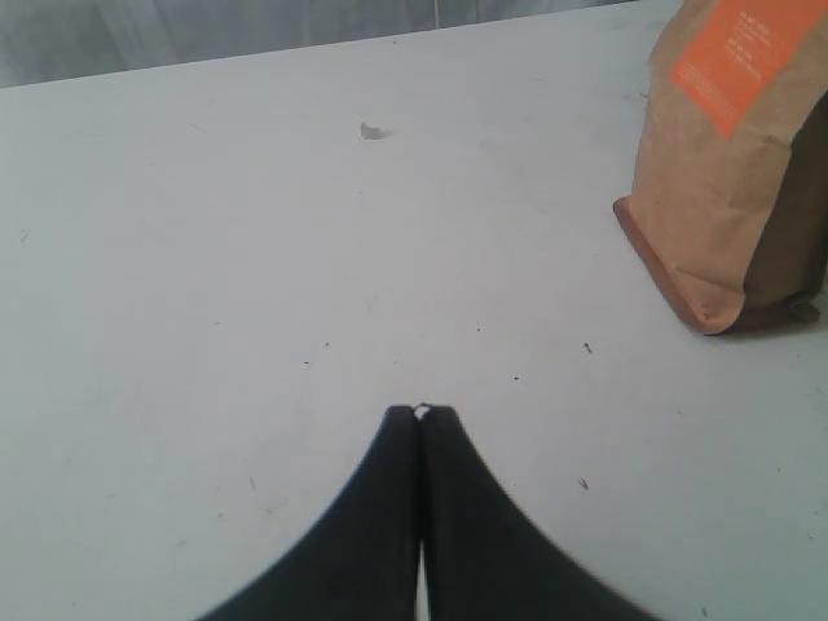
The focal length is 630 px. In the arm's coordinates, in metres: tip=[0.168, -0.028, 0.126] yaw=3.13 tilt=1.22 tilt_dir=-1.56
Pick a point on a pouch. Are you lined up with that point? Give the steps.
Pouch: at (731, 154)
Spot straight below the gripper: below the image
Gap right in the image ≈ 0.131 m
Gap up in the image ≈ 0.173 m
Image right, in the arm's axes = (cos(yaw), sin(yaw)) = (cos(3.13), sin(3.13)) = (-1.000, 0.012)
Image up, in the arm's axes = (-sin(yaw), cos(yaw)) = (-0.012, -1.000)
Move = gap right * image right + gap up * image up = 0.131 * (-1.000, 0.012) + 0.173 * (-0.012, -1.000) = (-0.133, -0.171) m
Target = tip + move = (0.168, -0.028) + (-0.133, -0.171) = (0.035, -0.199) m
Length of the move = sqrt((-0.133)^2 + (-0.171)^2) = 0.217 m
Lined up (within 0.02 m)? 0.217 >= 0.02, so no
